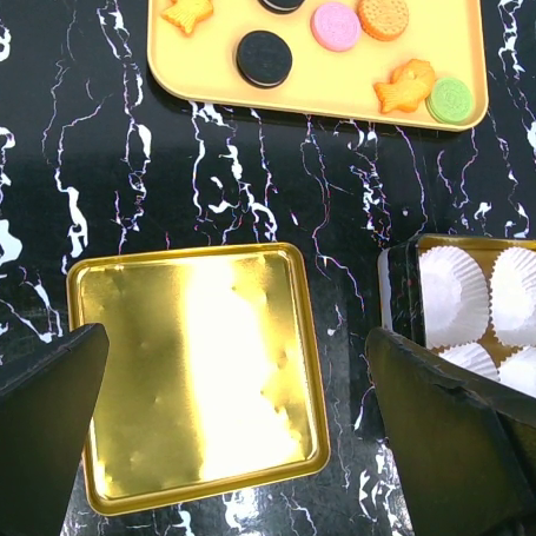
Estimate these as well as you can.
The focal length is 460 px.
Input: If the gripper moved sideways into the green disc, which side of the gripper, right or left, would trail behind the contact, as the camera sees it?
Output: left
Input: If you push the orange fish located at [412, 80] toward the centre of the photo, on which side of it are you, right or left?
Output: right
